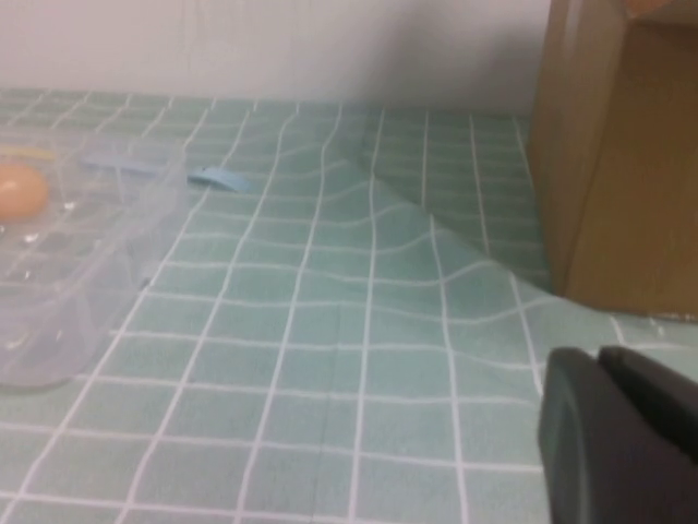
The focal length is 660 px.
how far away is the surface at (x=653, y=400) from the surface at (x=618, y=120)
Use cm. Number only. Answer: 30.7
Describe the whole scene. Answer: A green cloth with white grid lines covers a surface in front of a pale wall. On the left is a clear plastic container with a rounded orange-brown object in it, and a light blue item lies near it. A brown box stands on the right, and part of a dark gripper shows in the lower right corner.
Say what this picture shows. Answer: It shows a green cloth with a white grid pattern, with a clear plastic container on the left, a brown box on the right and a dark gripper at the lower right edge.
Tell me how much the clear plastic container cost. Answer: I can't tell what the container cost from a photo.
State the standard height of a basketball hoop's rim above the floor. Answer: 10 feet (about 3.05 metres)
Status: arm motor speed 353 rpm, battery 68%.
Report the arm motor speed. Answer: The arm motor speed is 353 rpm.
